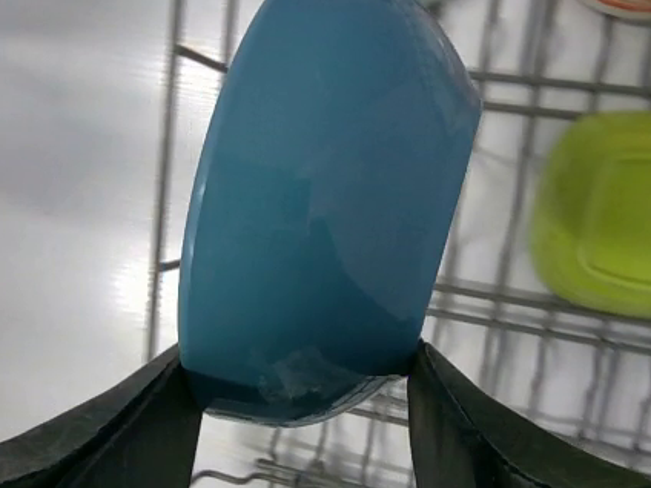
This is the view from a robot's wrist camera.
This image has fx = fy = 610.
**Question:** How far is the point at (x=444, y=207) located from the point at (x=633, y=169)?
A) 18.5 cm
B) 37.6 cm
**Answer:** A)

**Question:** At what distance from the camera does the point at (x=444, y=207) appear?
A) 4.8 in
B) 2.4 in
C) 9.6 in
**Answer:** A)

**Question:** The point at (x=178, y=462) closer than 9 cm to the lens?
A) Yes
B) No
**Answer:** B)

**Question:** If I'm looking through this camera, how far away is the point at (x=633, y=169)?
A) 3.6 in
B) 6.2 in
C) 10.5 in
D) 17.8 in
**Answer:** C)

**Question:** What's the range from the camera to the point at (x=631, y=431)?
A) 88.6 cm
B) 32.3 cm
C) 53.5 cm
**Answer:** B)

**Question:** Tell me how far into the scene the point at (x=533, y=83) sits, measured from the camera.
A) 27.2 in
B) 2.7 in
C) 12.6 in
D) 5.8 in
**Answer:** C)

